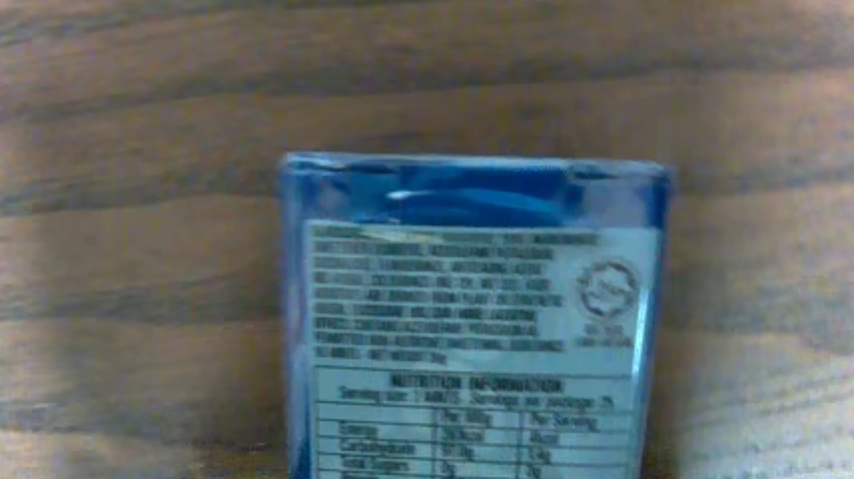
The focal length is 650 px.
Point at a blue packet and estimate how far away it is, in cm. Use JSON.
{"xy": [475, 264], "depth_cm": 6.3}
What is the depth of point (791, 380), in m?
0.09
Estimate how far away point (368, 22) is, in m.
0.08
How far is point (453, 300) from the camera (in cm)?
6.4
